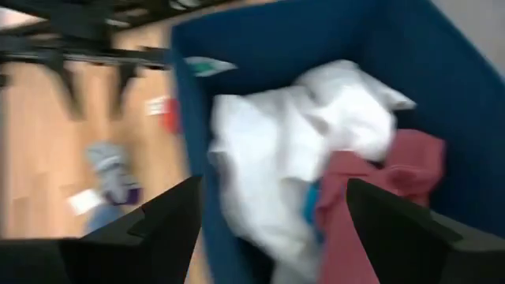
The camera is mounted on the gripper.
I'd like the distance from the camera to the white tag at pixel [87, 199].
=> 45.4 cm
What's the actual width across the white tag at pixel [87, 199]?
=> 5.1 cm
